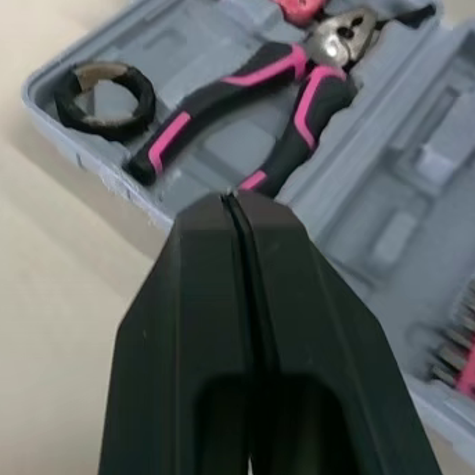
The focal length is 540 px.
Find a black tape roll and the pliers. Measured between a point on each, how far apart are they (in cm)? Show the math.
Black tape roll: at (83, 76), depth ≈ 23.8 cm
Pliers: at (339, 42), depth ≈ 26.1 cm
Difference in the image plane ≈ 12.2 cm
Depth difference = 26.1 - 23.8 = 2.3 cm
Distance = √(difference in the image plane² + depth difference²) = √(12.2² + 2.3²) = 12.4 cm
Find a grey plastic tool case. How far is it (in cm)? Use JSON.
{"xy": [400, 191], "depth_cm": 21.9}
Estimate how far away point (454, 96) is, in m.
0.251
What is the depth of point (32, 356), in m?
0.184
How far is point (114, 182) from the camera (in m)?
0.208
